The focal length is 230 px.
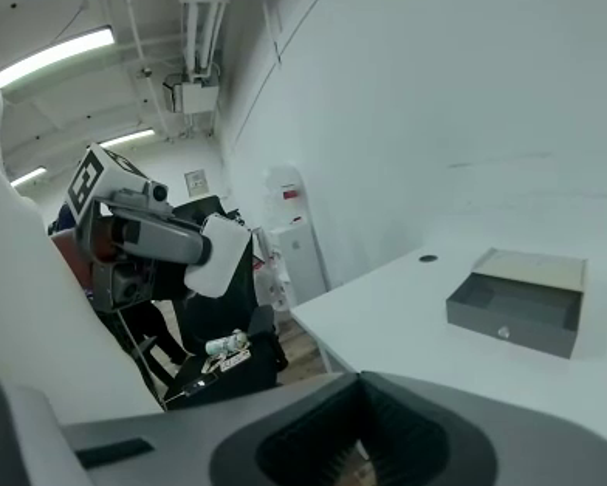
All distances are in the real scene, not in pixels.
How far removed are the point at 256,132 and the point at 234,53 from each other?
0.90 metres

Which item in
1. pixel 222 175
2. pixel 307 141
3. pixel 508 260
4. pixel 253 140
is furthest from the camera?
pixel 222 175

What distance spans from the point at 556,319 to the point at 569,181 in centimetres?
34.7

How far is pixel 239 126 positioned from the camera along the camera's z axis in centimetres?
237.4

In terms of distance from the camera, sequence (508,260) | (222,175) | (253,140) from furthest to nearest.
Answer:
1. (222,175)
2. (253,140)
3. (508,260)

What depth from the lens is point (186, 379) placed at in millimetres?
817

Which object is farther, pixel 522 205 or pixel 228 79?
pixel 228 79

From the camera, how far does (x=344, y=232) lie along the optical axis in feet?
3.97

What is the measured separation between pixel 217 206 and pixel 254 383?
690 millimetres

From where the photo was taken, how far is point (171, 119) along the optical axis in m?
2.79

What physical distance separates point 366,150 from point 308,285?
97.2 cm

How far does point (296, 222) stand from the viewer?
1.52 m

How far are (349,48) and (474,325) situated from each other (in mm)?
1032

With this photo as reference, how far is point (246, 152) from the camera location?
235.3cm

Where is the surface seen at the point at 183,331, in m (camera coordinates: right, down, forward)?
(-0.537, 0.375, 0.975)

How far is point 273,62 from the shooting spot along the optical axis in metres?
1.34

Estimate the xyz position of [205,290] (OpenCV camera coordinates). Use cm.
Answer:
(-8.6, 3.9, 20.1)

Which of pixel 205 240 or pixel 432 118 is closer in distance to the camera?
pixel 205 240

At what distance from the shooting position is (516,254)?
35.3 centimetres

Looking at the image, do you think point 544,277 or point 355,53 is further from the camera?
point 355,53

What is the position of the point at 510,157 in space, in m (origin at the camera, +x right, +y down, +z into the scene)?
(0.494, -0.228, 0.421)

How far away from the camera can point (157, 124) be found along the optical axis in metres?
2.76

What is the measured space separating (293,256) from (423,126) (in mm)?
1079
